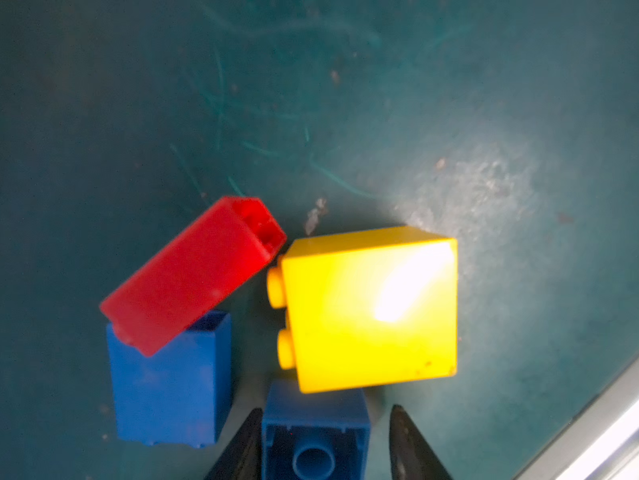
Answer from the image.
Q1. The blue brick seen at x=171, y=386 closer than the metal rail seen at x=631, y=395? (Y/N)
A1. Y

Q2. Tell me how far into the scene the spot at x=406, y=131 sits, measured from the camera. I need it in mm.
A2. 83

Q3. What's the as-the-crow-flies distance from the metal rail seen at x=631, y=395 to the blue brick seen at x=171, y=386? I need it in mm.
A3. 164

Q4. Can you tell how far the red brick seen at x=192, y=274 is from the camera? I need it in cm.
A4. 5.8

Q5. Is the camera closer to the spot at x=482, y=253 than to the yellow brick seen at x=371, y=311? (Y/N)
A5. N

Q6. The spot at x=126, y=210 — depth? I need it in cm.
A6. 8.8

